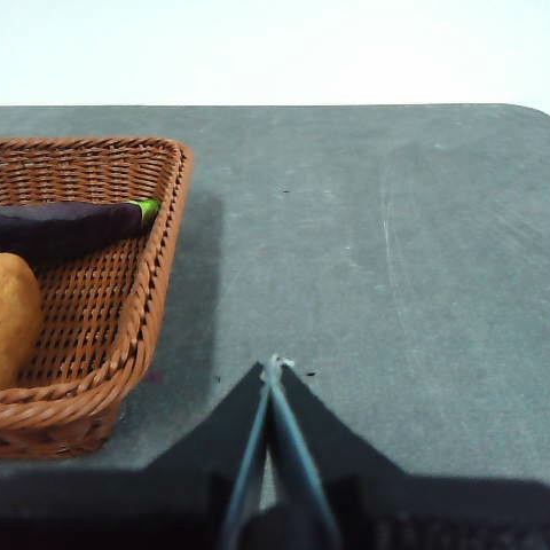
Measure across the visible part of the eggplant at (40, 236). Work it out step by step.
True size ≈ 3.6 cm
Edges: (40, 204), (41, 262)
Size in the image = sqrt((41 - 40)^2 + (262 - 204)^2) = 58 px
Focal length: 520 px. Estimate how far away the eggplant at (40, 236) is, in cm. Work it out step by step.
Depth = focal length * true size / size in the image = 520 * 3.6 / 58 = 32.3 cm
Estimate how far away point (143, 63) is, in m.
0.679
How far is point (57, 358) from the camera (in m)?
0.285
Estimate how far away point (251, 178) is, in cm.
52.0
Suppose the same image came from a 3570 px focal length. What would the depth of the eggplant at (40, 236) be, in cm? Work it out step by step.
Depth = focal length * true size / size in the image = 3570 * 3.6 / 58 = 221.6 cm
